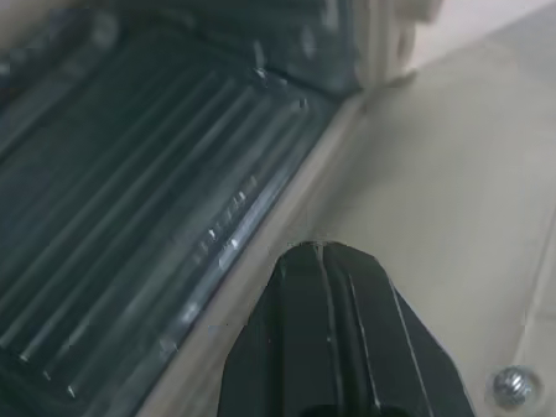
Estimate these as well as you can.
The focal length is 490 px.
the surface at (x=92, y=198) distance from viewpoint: 29.3 cm
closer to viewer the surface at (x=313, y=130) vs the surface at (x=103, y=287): The surface at (x=103, y=287)
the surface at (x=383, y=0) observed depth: 26.0 cm
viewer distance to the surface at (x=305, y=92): 32.0 cm
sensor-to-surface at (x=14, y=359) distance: 23.0 cm
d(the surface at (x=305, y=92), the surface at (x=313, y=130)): 3.7 cm
